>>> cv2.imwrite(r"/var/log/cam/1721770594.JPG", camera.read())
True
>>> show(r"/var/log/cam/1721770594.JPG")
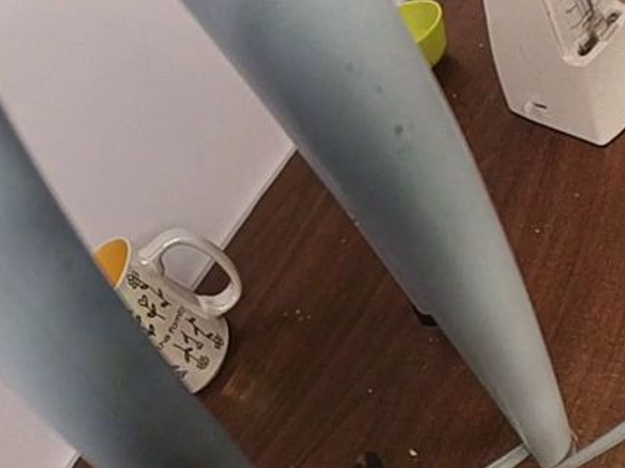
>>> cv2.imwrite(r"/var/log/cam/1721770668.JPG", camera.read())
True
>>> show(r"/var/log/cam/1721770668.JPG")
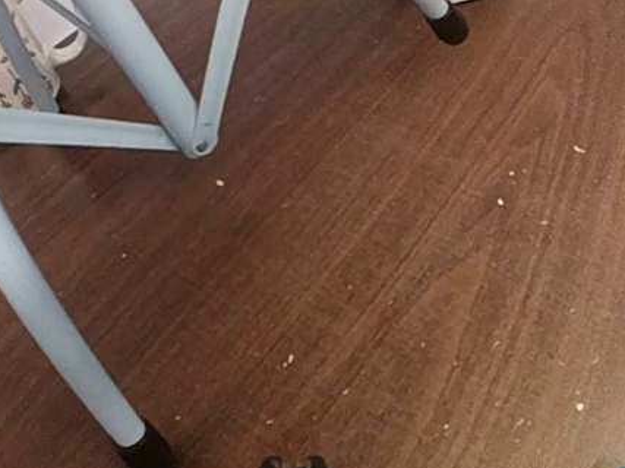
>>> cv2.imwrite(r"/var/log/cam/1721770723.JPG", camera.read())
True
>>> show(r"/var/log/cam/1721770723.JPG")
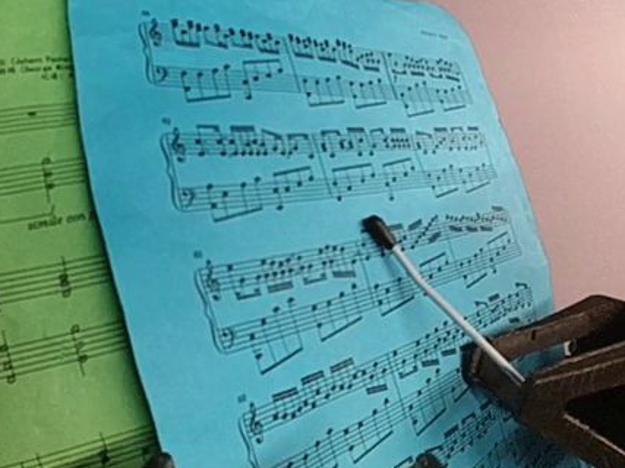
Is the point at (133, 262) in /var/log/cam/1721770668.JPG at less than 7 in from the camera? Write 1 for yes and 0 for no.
0

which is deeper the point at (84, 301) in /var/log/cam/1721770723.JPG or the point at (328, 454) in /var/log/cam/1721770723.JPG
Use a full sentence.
Looking at the point at (84, 301) in /var/log/cam/1721770723.JPG and the point at (328, 454) in /var/log/cam/1721770723.JPG, the one further back is the point at (328, 454) in /var/log/cam/1721770723.JPG.

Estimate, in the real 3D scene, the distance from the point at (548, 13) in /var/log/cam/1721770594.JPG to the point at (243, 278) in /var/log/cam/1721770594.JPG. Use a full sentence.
The distance of the point at (548, 13) in /var/log/cam/1721770594.JPG from the point at (243, 278) in /var/log/cam/1721770594.JPG is about 13.0 in.

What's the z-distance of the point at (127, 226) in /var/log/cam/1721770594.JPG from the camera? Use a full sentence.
From where the picture was taken, the point at (127, 226) in /var/log/cam/1721770594.JPG is about 18.0 in away.

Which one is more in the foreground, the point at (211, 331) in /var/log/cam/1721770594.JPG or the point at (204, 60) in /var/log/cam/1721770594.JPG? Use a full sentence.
Out of the point at (211, 331) in /var/log/cam/1721770594.JPG and the point at (204, 60) in /var/log/cam/1721770594.JPG, closest to the camera is the point at (211, 331) in /var/log/cam/1721770594.JPG.

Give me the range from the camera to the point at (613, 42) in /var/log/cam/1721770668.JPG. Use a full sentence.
In camera coordinates, the point at (613, 42) in /var/log/cam/1721770668.JPG has a depth of 12.3 in.

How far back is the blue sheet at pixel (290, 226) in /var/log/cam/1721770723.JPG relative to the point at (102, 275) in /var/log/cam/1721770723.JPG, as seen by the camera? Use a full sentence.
With the point at (102, 275) in /var/log/cam/1721770723.JPG set to zero depth, the blue sheet at pixel (290, 226) in /var/log/cam/1721770723.JPG sits at 1.5 in.

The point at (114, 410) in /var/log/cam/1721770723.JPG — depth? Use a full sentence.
The estimated depth of the point at (114, 410) in /var/log/cam/1721770723.JPG from the camera is 4.1 in.

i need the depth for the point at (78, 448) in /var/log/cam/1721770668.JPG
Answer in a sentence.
The distance between the camera and the point at (78, 448) in /var/log/cam/1721770668.JPG comes out to 7.5 in.

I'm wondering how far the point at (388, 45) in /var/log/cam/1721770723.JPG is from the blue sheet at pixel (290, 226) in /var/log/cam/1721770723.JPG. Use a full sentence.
The Euclidean distance from the blue sheet at pixel (290, 226) in /var/log/cam/1721770723.JPG to the point at (388, 45) in /var/log/cam/1721770723.JPG measures 4.2 in.

